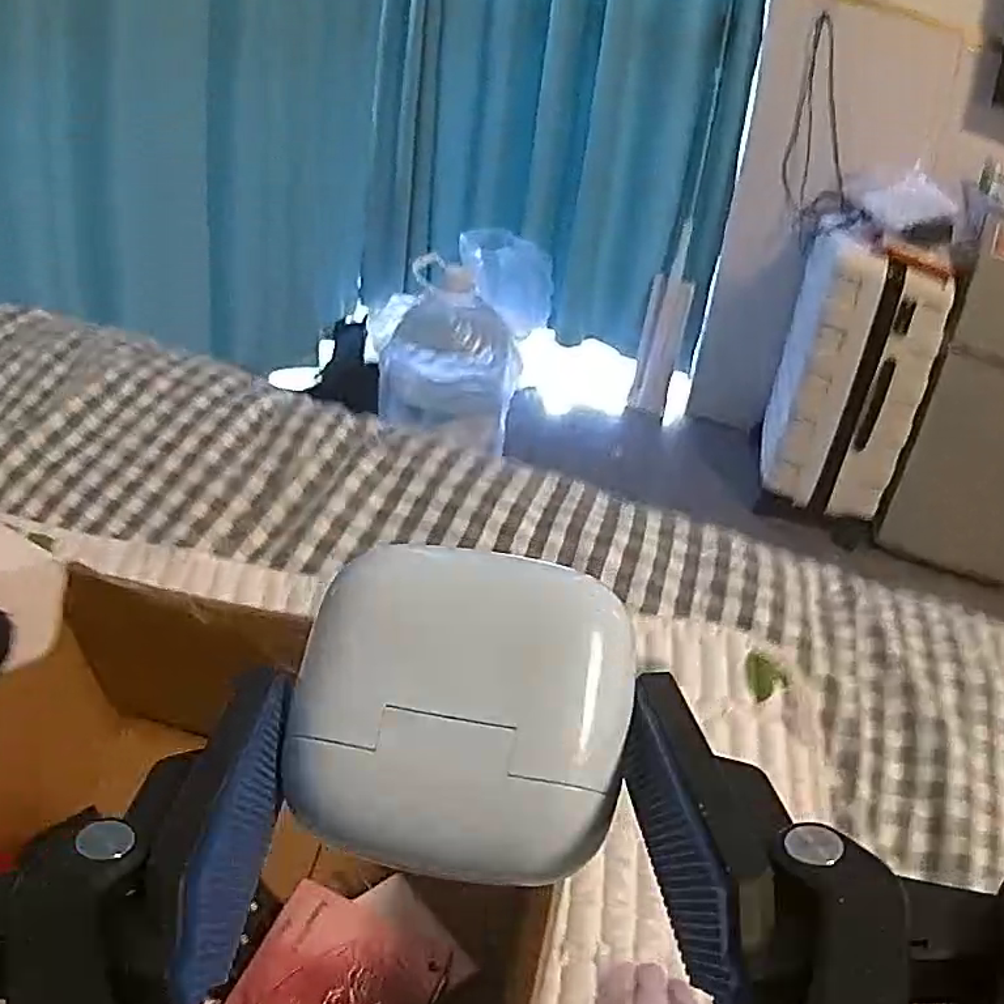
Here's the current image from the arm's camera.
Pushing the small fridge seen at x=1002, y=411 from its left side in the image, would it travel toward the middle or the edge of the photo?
The edge.

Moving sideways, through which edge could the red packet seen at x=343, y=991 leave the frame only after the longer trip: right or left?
Right.

